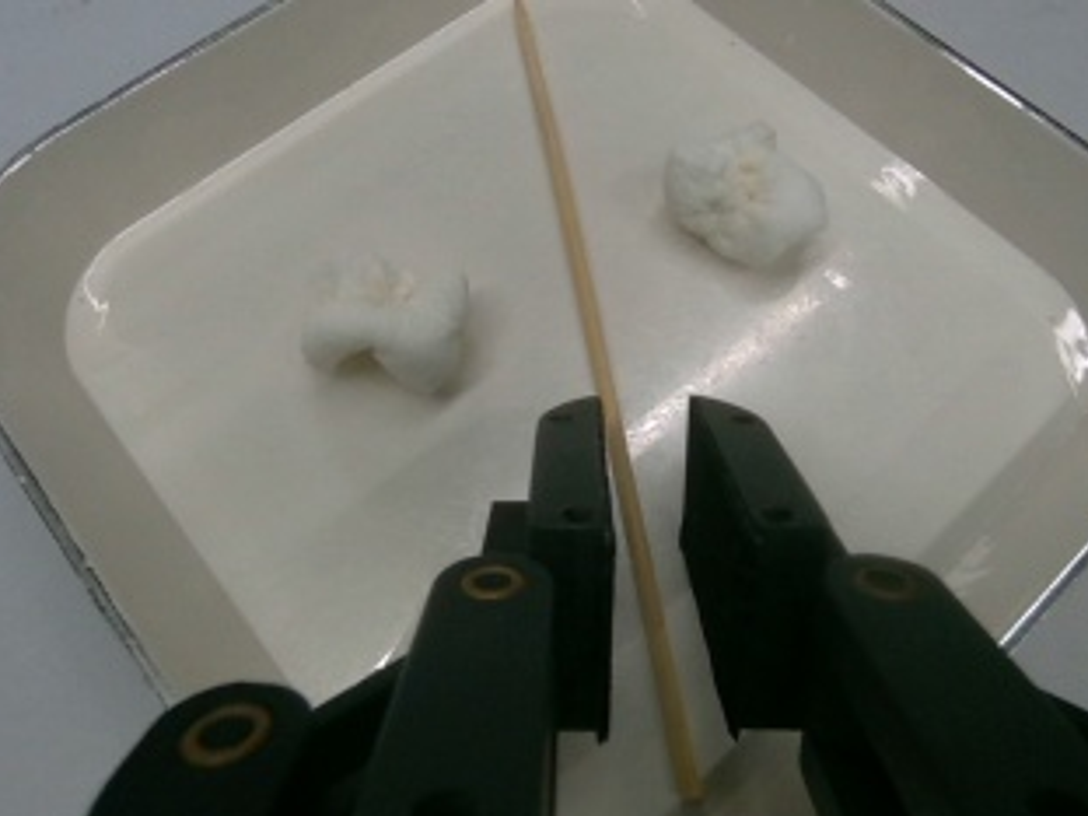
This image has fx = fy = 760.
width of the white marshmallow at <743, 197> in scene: 2.3 cm
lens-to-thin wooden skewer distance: 10.7 cm
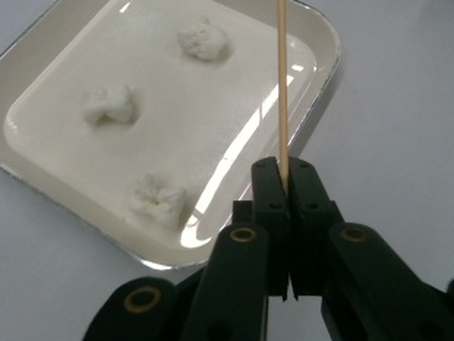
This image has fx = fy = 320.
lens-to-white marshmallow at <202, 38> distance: 16.9 cm
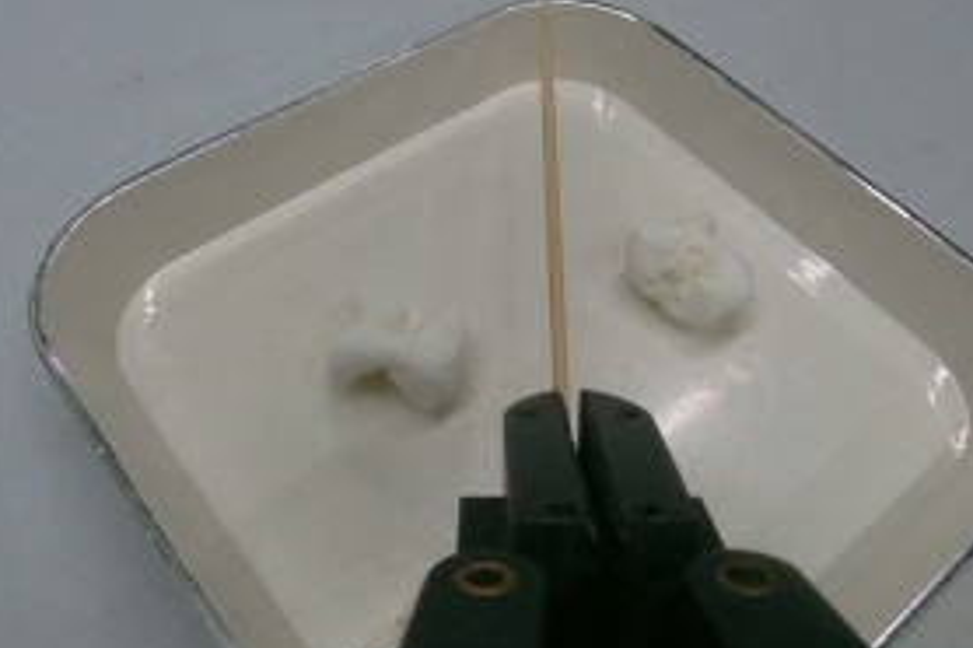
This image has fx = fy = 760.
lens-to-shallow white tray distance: 15.1 cm
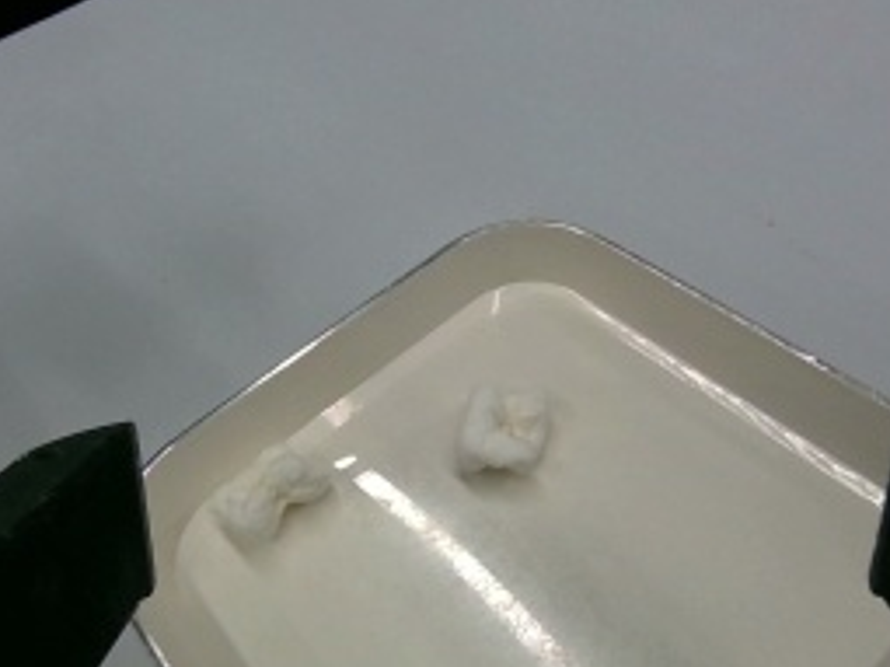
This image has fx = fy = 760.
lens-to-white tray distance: 15.6 cm
